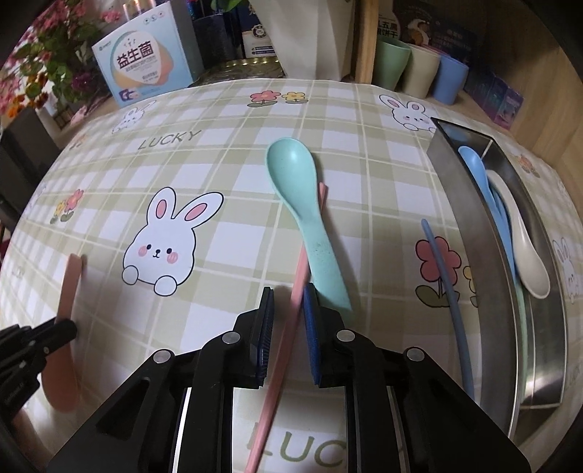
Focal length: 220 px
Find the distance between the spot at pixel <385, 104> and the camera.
24.4 cm

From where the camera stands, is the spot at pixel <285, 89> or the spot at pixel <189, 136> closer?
The spot at pixel <189, 136>

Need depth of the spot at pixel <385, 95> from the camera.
25.8 cm

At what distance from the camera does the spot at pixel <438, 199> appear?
16.0 cm

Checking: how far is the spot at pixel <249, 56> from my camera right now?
45.5 cm

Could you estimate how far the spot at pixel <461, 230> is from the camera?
14.1 cm

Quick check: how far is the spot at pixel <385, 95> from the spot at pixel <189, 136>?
27.6 cm

